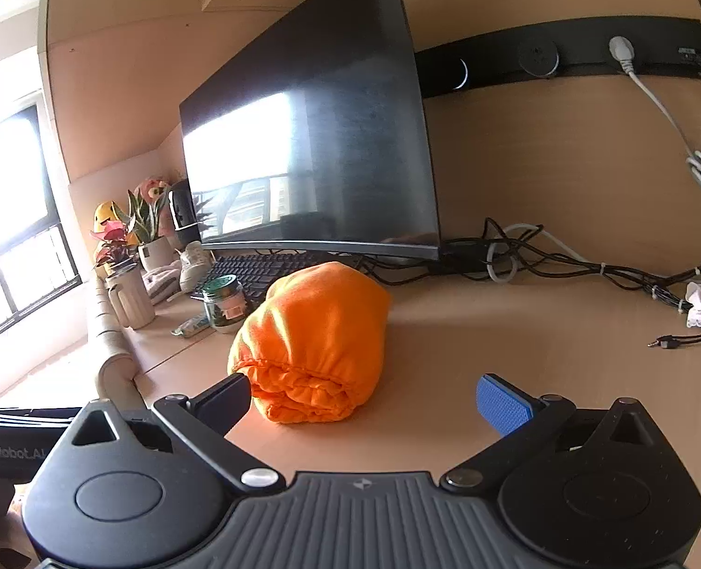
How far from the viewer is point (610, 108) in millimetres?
315

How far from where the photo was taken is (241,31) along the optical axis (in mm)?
594

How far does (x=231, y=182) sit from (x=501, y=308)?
55.4 centimetres

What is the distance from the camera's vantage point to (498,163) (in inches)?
18.35

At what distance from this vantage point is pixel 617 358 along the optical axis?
0.270 metres

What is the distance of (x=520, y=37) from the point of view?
347 millimetres

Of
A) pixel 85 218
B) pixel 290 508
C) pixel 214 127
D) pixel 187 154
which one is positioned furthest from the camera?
pixel 85 218

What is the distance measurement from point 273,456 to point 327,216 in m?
0.339

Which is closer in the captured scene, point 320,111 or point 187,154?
point 320,111

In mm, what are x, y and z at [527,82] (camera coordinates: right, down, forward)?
(240, -283, 380)

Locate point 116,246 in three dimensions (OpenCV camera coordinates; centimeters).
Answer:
(-77.7, -13.4, 96.8)

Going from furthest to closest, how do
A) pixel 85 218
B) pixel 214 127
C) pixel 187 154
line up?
pixel 85 218
pixel 187 154
pixel 214 127

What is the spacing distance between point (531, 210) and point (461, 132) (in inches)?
6.28

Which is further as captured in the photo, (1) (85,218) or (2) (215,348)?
(1) (85,218)

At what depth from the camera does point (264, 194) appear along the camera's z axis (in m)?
0.597

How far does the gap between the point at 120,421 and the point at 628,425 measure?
13.0 cm

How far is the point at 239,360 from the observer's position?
0.320m

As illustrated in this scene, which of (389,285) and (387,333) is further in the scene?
(389,285)

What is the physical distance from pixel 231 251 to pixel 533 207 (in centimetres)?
69.6

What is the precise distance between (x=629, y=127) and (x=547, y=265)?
0.793 ft

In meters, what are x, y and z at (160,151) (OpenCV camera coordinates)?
(-0.940, -0.663, 1.464)

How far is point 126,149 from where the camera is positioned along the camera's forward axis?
123.1 centimetres

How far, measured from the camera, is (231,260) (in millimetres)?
759
